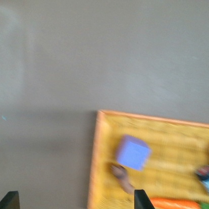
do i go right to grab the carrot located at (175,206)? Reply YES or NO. YES.
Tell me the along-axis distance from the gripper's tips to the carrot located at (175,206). Approximately 0.321 meters.
